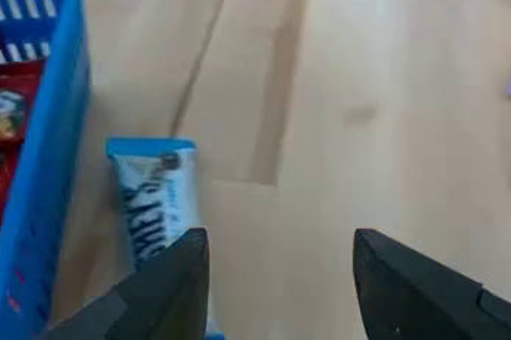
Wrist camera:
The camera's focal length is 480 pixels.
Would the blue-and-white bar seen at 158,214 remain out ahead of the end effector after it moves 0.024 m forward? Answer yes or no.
yes
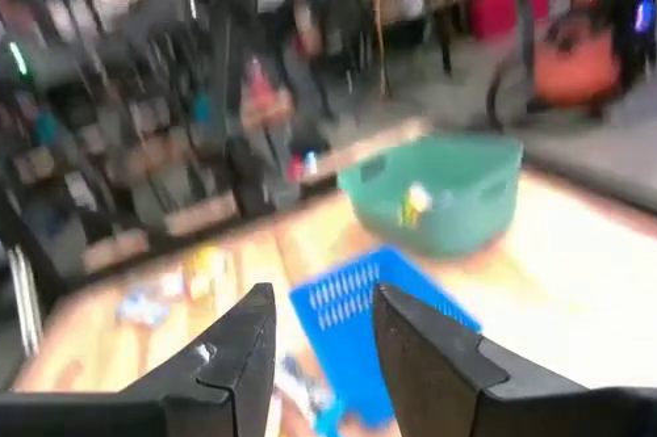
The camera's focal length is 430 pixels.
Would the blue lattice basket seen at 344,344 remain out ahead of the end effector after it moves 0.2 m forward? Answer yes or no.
yes
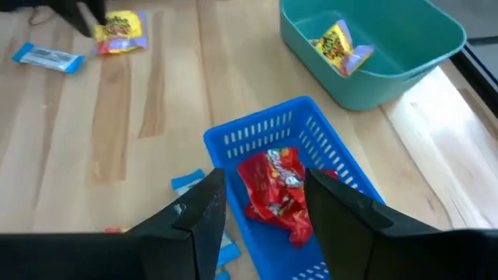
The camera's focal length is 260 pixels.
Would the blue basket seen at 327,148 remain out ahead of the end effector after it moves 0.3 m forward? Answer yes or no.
no
